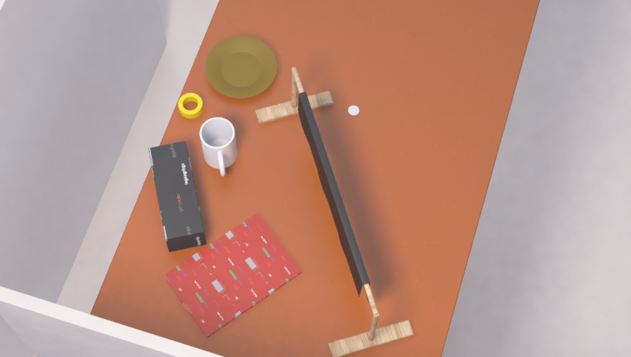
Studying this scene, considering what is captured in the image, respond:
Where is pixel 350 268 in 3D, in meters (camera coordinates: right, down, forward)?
(0.065, 0.165, 2.082)

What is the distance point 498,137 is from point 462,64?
0.606ft

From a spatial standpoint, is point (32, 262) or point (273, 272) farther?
point (32, 262)

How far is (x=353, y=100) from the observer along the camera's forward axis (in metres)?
2.356

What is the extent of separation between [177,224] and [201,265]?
0.098m

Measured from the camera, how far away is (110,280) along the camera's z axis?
2.191 meters

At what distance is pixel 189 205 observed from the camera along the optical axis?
85.79 inches

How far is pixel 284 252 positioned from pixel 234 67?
0.430 meters

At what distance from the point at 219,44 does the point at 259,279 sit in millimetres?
525

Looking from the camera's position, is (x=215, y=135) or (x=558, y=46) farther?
(x=558, y=46)

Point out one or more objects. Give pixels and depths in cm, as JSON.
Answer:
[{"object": "mug", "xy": [219, 143], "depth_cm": 230.7}, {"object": "book", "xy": [232, 274], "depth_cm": 218.9}]

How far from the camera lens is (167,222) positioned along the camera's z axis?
2165 mm

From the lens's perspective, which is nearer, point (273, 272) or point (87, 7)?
point (273, 272)

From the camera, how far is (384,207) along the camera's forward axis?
2.259 m

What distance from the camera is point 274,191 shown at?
2.270 meters

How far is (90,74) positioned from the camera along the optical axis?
2.699 meters

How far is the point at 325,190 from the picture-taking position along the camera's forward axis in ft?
7.011

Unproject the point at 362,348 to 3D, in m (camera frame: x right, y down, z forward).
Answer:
(0.089, 0.320, 2.131)
